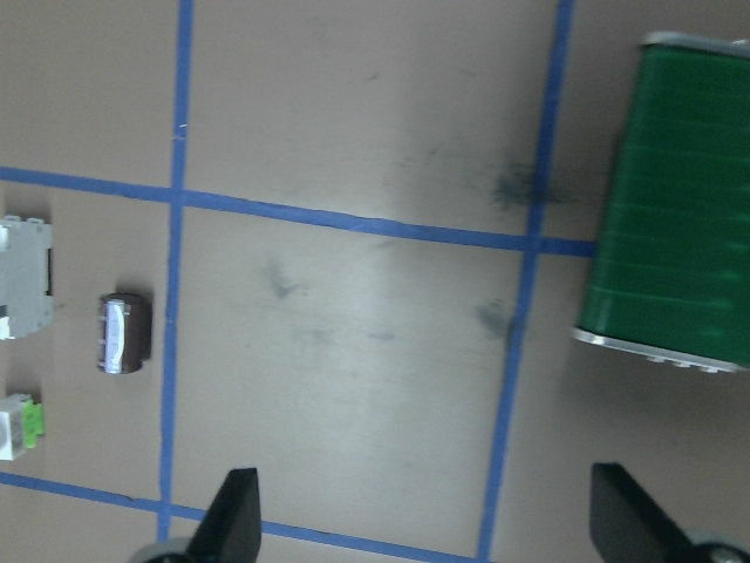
* **fingertip move to the white circuit breaker seen at (27, 311) (millimeters):** 263 to the left, 14 up and 229 forward
